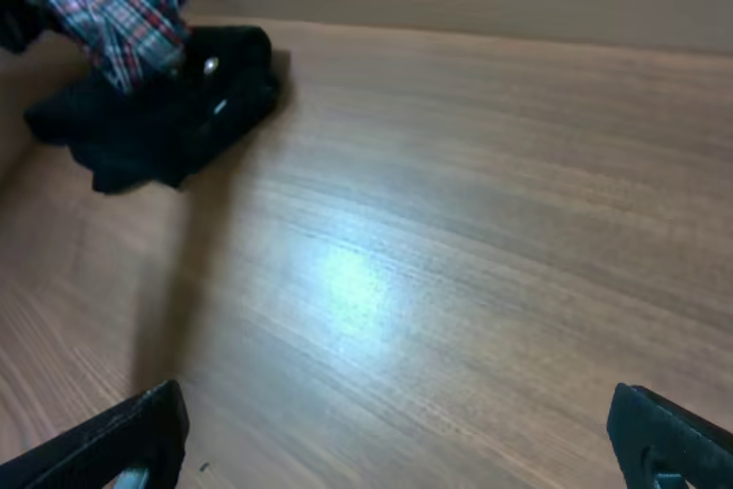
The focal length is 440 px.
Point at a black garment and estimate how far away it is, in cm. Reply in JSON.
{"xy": [143, 136], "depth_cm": 54.4}
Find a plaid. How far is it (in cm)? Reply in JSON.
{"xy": [130, 33], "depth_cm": 46.2}
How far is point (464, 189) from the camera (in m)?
0.413
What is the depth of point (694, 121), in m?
0.361
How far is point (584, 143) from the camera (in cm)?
38.8
